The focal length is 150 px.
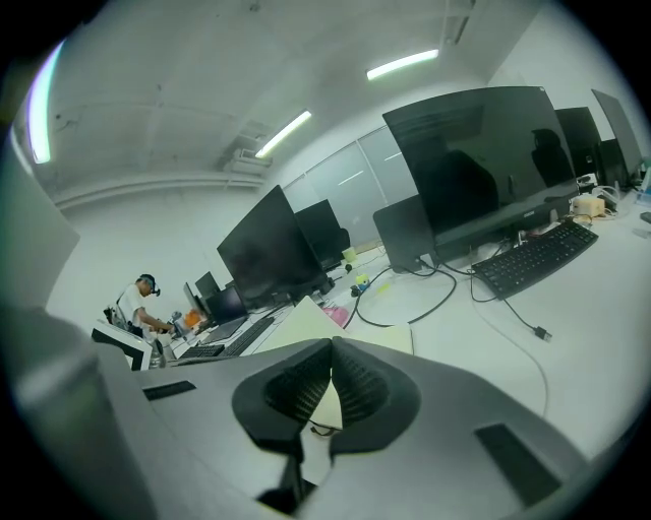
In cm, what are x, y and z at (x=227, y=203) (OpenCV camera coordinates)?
(-221.3, -128.4, 293.1)

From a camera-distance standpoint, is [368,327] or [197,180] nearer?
[368,327]

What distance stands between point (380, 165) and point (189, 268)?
12.843 feet

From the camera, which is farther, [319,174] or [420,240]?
[319,174]

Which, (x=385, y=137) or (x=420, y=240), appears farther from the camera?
(x=385, y=137)

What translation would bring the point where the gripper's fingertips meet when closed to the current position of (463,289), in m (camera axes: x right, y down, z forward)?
(0.352, 0.019, 0.208)

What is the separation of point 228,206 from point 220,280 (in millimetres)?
1648

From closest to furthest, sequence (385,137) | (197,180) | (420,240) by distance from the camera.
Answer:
(420,240) → (197,180) → (385,137)

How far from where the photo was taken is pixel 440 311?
30.0 cm

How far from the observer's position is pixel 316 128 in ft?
8.892

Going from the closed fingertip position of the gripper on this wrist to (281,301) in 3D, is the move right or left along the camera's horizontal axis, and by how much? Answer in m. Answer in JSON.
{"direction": "left", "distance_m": 0.258}

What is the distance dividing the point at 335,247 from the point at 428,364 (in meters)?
1.084

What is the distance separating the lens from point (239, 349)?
0.511m

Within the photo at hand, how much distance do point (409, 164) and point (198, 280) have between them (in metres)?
2.348

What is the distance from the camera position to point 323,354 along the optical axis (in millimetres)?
93

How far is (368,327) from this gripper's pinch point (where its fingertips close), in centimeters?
31.1

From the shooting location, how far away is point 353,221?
10.344ft

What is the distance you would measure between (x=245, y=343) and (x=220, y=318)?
63.0 cm

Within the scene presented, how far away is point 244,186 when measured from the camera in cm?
339.4

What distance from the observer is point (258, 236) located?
1.972ft

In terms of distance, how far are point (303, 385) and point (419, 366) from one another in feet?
0.203

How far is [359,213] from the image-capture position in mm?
3059

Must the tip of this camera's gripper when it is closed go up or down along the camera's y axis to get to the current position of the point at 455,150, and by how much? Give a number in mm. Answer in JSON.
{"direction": "up", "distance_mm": 323}

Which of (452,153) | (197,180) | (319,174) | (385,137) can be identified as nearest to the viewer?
(452,153)

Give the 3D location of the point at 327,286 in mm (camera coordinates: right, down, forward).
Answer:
(-4, 125, 751)

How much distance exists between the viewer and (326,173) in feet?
9.831

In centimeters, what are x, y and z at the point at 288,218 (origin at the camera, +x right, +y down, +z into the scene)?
(-13.4, -14.6, 50.6)
